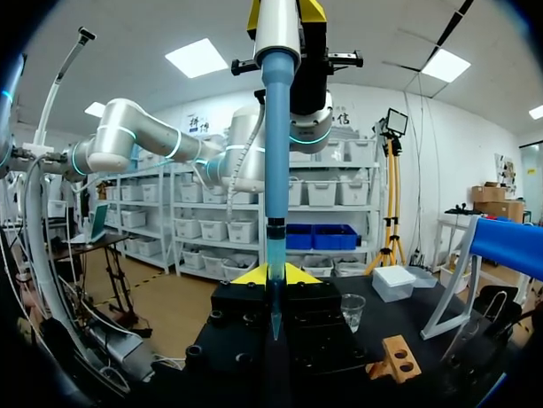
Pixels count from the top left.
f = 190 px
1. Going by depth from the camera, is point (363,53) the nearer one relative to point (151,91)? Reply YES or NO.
YES.
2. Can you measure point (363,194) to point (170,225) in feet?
Estimated: 8.3 ft.
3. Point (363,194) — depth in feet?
Somewhere near 5.2 ft.
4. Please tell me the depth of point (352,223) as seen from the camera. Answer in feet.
Somewhere near 7.1 ft.
